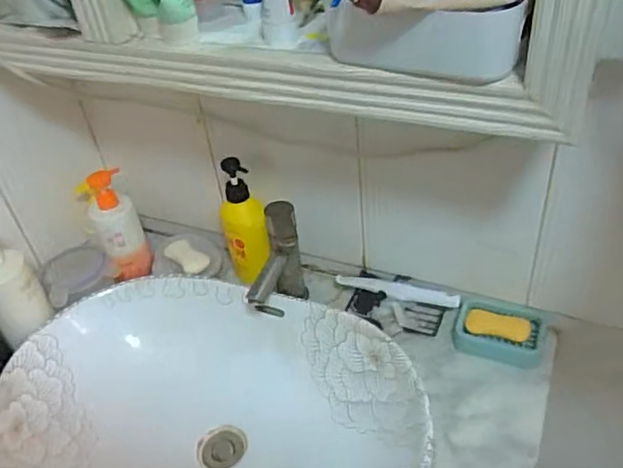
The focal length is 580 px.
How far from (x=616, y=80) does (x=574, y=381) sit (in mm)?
502

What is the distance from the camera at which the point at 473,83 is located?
504 mm

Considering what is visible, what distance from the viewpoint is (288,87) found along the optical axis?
1.945ft

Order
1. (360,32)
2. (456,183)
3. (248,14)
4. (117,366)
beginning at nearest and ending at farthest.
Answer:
(360,32) < (248,14) < (456,183) < (117,366)

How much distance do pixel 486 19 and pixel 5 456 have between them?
743mm

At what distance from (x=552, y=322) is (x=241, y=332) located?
46.6cm

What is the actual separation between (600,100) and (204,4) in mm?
462

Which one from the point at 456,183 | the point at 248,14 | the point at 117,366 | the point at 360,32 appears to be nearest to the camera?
the point at 360,32

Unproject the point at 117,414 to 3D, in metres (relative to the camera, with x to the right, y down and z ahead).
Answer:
(-0.283, 0.263, 0.858)

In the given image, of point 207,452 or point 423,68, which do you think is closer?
point 423,68

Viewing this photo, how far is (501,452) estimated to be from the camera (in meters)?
0.72

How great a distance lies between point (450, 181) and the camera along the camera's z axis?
774 mm

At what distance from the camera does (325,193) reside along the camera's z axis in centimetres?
88.5

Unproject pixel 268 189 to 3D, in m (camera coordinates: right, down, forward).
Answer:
(-0.068, -0.070, 0.927)

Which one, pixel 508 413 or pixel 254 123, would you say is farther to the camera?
pixel 254 123

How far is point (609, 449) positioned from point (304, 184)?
65.4cm

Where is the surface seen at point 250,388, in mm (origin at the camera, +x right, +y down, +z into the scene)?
(-92, 231, 880)

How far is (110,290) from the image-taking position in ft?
3.03

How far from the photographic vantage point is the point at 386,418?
29.78 inches

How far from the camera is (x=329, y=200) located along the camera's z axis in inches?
34.98

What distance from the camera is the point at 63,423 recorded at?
828mm

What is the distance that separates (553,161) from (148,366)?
0.64 meters
